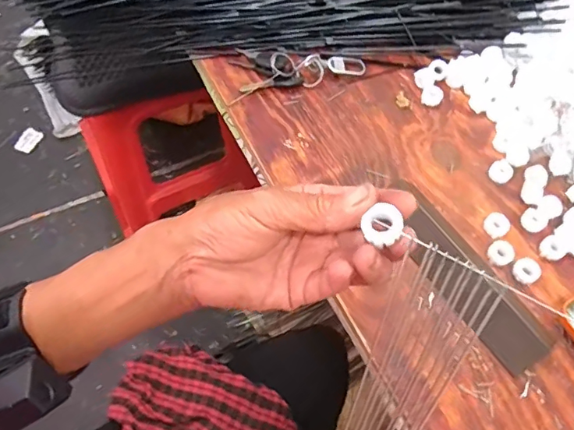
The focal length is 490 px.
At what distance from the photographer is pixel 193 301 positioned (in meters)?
0.295

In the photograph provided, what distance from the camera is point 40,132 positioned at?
4.616 feet

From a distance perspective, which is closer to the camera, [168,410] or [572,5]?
[168,410]

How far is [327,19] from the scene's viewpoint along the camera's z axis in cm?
56.8

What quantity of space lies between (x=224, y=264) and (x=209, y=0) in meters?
0.419

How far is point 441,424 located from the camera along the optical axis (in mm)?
387

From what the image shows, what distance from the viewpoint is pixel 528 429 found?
0.385 metres

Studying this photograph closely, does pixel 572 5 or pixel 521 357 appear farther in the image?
pixel 572 5

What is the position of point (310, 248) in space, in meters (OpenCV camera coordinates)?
(0.015, 0.021, 0.307)

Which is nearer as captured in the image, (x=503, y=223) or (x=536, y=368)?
(x=536, y=368)

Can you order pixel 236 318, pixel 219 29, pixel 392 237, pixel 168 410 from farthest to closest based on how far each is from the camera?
1. pixel 236 318
2. pixel 219 29
3. pixel 168 410
4. pixel 392 237

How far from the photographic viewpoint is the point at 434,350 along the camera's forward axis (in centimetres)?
41.3

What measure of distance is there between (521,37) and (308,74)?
0.819ft

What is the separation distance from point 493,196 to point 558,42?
0.216 m

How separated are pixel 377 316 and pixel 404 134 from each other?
20.6 centimetres

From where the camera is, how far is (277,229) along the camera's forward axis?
0.272 metres

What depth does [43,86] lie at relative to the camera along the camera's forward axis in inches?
54.08

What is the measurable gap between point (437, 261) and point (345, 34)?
11.57 inches

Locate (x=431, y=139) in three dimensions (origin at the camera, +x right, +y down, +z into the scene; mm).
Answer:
(155, -80, 522)

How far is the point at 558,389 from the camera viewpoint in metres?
0.402

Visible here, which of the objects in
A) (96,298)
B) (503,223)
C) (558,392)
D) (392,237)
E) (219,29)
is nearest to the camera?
(392,237)

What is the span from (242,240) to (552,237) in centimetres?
32.9

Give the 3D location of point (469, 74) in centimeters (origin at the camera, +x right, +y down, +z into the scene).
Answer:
(20.7, -16.0, 55.4)
